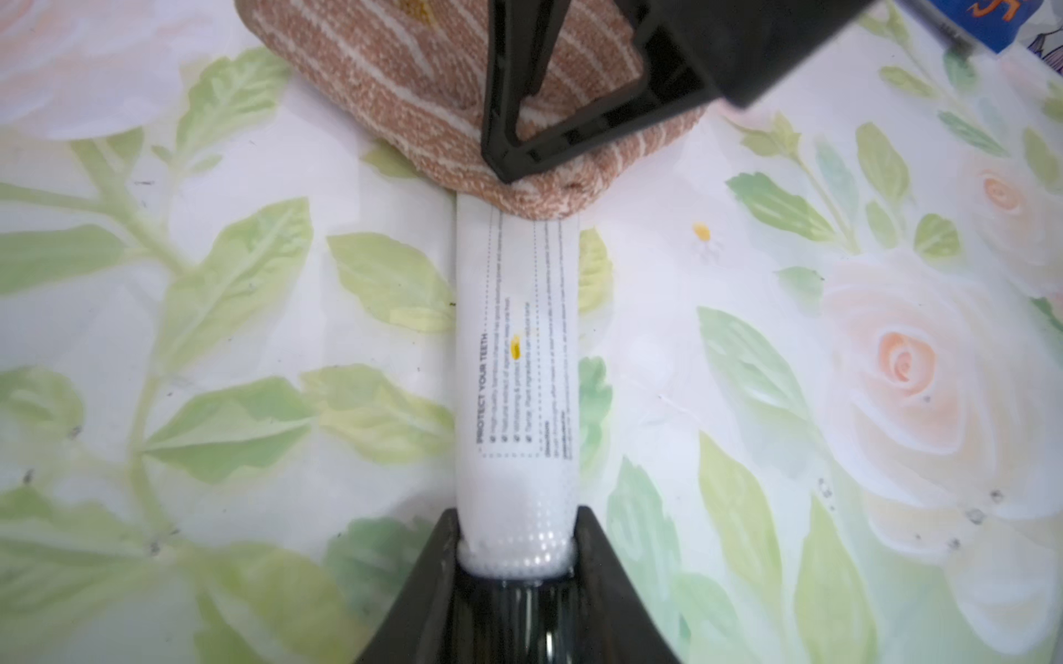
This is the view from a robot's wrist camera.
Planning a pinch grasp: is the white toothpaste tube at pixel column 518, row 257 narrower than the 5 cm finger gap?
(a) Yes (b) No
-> (a) Yes
